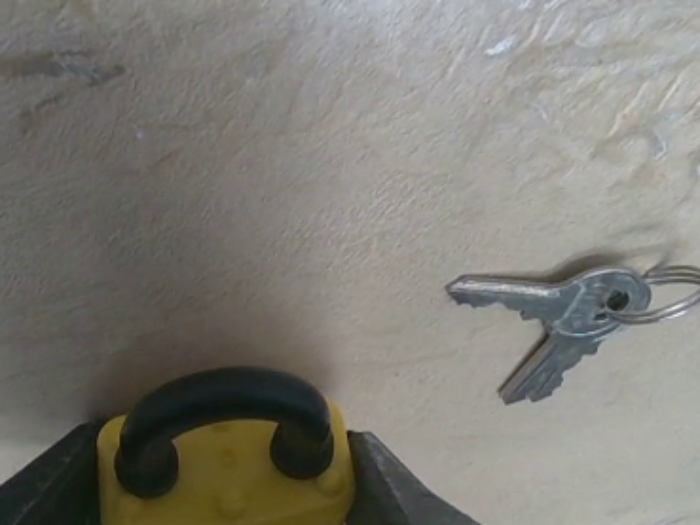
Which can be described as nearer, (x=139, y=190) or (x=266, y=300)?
(x=139, y=190)

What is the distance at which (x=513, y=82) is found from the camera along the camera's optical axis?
116 millimetres

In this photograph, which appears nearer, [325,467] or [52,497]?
[52,497]

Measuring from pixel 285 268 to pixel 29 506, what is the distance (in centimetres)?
5.7

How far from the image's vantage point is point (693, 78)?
0.13 metres

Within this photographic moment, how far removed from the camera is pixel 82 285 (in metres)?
0.12

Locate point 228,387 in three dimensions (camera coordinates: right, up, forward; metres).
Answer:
(-0.018, -0.018, 0.106)

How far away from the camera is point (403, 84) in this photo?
110 mm

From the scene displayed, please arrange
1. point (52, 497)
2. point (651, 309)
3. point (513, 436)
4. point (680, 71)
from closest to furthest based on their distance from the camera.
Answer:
point (52, 497)
point (680, 71)
point (651, 309)
point (513, 436)

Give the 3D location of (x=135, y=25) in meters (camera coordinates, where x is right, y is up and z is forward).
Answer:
(-0.027, 0.030, 0.092)

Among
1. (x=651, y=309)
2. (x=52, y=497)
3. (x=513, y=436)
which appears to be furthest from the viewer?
(x=513, y=436)

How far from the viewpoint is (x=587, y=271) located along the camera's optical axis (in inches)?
5.87

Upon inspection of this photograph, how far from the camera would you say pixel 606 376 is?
18.3cm

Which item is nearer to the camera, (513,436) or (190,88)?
(190,88)

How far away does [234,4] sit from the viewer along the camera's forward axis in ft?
0.31

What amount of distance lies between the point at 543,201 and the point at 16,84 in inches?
3.49

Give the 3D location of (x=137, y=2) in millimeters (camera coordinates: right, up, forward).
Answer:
(-26, 32, 90)

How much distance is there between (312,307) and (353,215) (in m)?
0.02

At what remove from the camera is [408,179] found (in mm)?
123

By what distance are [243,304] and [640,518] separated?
0.19 metres

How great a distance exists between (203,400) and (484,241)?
0.06 m

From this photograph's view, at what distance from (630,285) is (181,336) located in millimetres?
90

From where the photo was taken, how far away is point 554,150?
0.420 ft
